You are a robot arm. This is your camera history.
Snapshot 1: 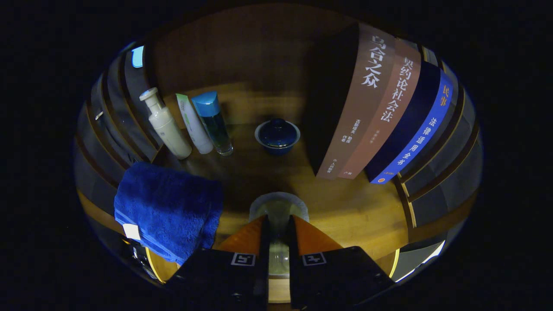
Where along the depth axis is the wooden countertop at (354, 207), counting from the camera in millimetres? 193
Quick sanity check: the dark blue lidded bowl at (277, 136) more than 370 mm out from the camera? no
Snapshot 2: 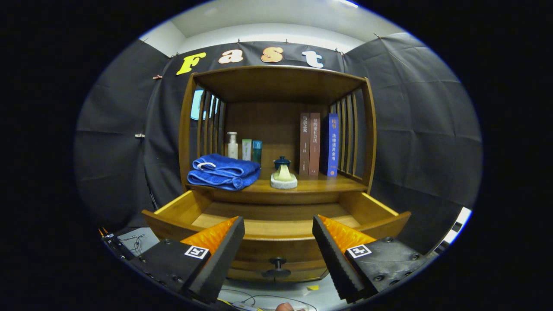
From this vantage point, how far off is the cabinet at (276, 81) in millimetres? 404
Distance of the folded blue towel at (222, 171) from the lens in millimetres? 350
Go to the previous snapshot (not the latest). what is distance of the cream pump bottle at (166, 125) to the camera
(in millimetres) 179
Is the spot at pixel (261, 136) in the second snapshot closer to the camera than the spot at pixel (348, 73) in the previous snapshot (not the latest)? no
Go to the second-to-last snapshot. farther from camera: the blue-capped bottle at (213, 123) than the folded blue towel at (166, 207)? yes
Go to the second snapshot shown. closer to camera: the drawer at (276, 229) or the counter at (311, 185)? drawer
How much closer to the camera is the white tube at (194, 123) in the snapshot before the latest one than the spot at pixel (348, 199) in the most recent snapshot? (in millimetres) 217
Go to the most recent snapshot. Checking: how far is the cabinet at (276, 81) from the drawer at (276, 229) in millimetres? 513
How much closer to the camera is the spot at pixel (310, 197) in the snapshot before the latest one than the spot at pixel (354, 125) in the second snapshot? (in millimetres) 221
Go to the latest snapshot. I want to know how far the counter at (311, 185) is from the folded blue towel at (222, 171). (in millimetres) 248
